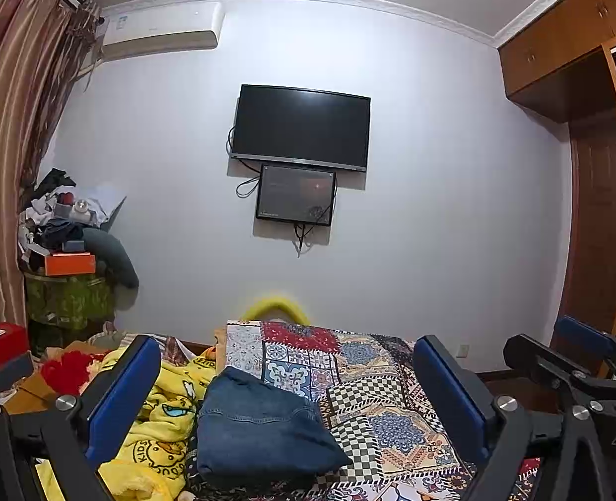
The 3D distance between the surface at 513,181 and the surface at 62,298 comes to nine feet.
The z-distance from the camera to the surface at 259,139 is five feet.
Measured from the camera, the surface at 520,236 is six feet away.
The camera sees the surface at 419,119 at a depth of five feet.
